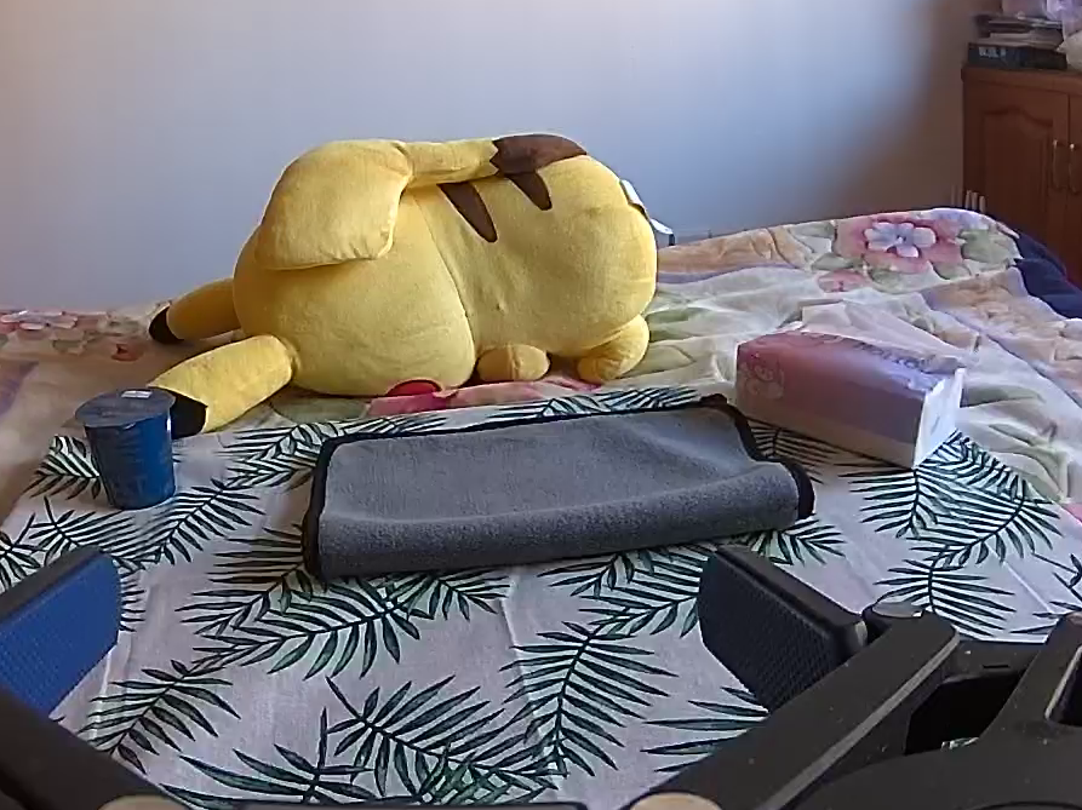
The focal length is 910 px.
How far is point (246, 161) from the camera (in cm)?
174.9
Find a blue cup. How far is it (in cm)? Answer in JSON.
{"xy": [132, 449], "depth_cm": 55.9}
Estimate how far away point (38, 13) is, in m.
1.621
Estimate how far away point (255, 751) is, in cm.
35.2
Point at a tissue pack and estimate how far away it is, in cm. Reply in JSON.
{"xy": [851, 392], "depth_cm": 55.7}
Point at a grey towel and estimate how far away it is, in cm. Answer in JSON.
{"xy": [548, 495], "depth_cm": 53.3}
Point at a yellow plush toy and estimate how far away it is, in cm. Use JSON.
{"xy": [445, 265], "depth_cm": 77.6}
